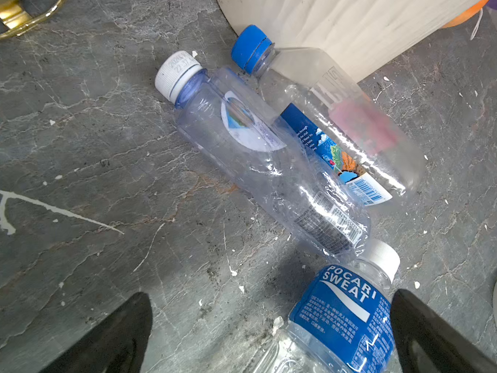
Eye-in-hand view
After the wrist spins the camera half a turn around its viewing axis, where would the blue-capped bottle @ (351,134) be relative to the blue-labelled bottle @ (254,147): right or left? left
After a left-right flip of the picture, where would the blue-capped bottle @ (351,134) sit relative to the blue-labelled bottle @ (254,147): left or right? left
